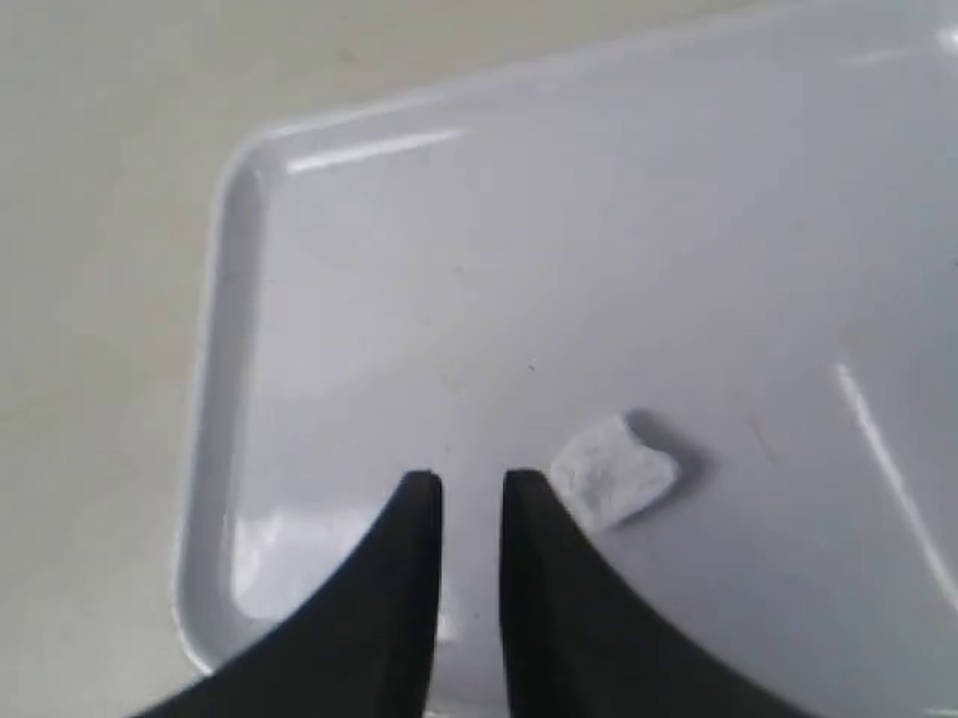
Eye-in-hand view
Prompt: Up or down in the image to point at the tray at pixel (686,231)?
Response: up

Prompt: what depth is the tray at
Response: 21.1 cm

Prompt: Does the tray lie left or right of the jaws?
Response: right

